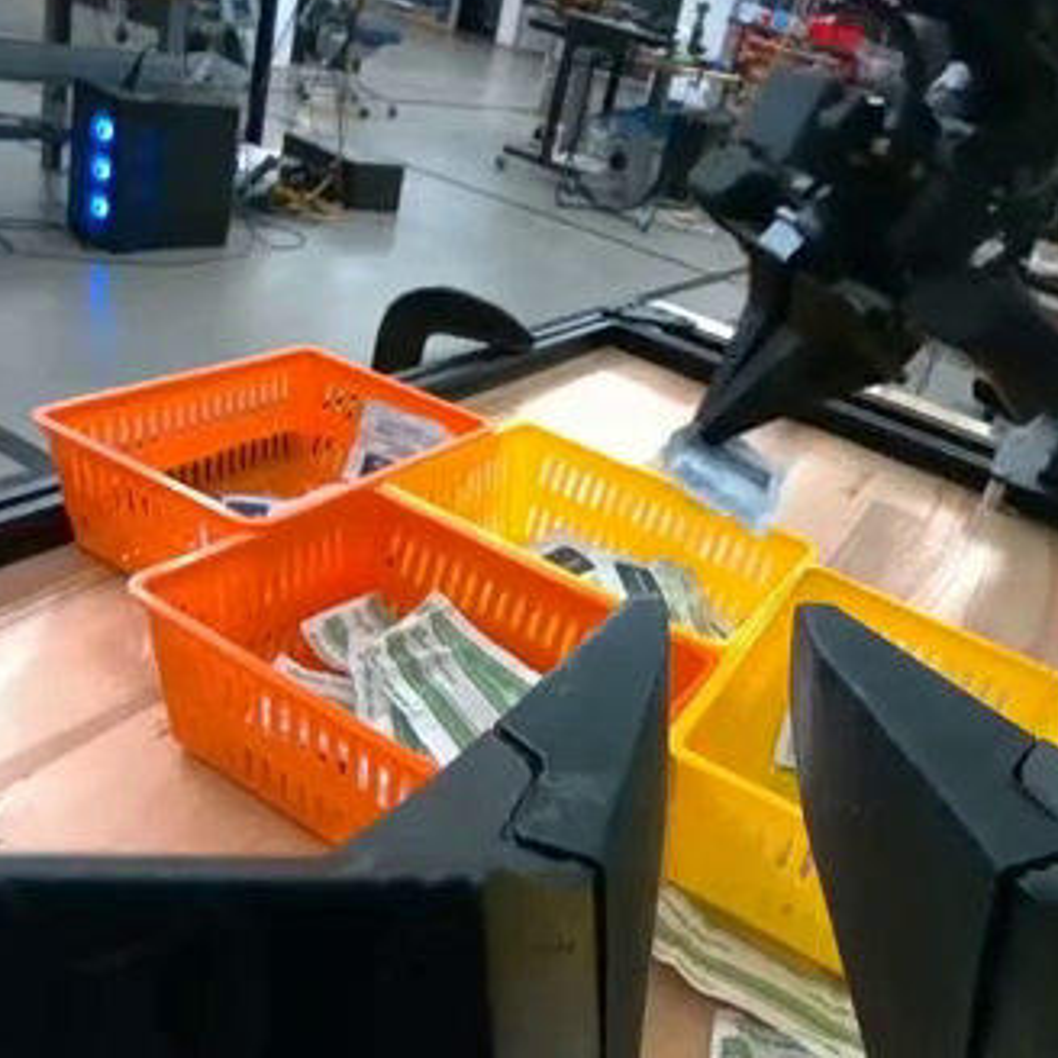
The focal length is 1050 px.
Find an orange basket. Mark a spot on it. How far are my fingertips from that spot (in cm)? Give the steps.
Where the fingertips would meet: at (737, 666), depth: about 11.0 cm
Orange basket: at (240, 427), depth: about 48.1 cm
Forward = object depth - fingertip depth = 48.1 - 11.0 = 37.1 cm
Right of the fingertips: about -19.5 cm
Down from the fingertips: about -4.5 cm
Distance = sqrt(forward^2 + right^2 + down^2) = sqrt(37.1^2 + (-19.5)^2 + (-4.5)^2) = 42.2 cm
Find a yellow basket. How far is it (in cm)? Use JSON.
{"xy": [737, 817], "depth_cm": 29.8}
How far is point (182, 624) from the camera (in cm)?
30.1
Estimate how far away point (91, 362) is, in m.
2.159
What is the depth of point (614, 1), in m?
3.797
